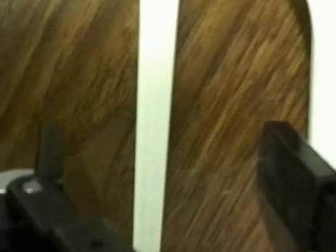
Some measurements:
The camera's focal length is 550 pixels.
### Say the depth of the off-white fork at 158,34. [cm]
16.6 cm

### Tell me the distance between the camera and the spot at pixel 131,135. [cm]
18.0 cm

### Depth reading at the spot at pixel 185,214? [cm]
19.1 cm

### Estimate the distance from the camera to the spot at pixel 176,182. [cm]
18.7 cm

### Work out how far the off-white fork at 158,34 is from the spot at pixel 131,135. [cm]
3.5 cm

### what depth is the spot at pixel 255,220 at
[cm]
19.6 cm

